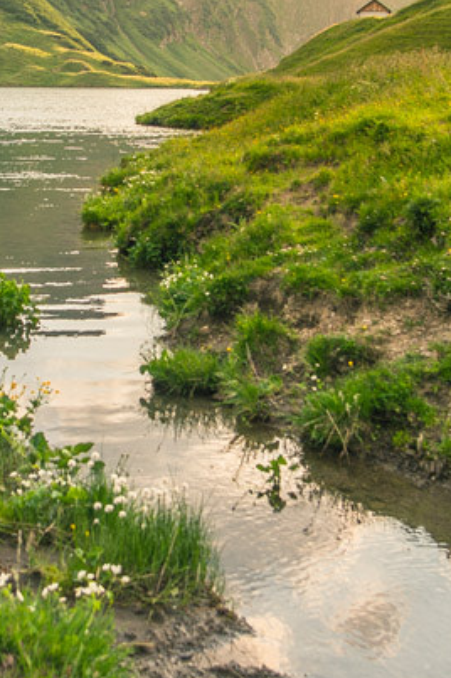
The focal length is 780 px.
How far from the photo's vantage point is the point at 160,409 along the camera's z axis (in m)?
12.4

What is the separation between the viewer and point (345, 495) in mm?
9925

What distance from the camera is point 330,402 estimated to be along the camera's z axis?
36.8 feet

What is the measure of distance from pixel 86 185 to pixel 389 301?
89.7ft

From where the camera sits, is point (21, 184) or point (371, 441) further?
point (21, 184)

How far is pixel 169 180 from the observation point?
24.1 meters

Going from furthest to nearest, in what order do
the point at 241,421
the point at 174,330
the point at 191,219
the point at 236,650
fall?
the point at 191,219 > the point at 174,330 > the point at 241,421 > the point at 236,650

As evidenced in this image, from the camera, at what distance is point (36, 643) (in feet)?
18.5

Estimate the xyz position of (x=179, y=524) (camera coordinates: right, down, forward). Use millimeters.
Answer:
(-483, 1711, 7965)

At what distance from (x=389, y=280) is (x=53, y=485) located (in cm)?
707

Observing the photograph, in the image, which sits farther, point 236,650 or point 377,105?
point 377,105

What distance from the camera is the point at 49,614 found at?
596 centimetres

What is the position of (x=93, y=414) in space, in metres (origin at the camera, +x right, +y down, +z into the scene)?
(-2.00, 1.08, 11.89)

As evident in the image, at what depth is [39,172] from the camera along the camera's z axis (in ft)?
139

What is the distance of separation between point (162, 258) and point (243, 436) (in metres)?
10.1

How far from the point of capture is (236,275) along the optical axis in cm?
1512

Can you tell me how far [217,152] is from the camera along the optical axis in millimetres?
25026

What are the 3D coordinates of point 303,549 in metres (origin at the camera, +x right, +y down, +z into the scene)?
(0.74, 2.05, 8.68)

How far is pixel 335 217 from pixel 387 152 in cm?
244

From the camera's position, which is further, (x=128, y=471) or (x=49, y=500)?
(x=128, y=471)

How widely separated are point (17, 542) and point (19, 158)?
4440cm

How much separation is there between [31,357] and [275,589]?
7742mm

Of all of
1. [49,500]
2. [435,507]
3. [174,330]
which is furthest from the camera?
[174,330]
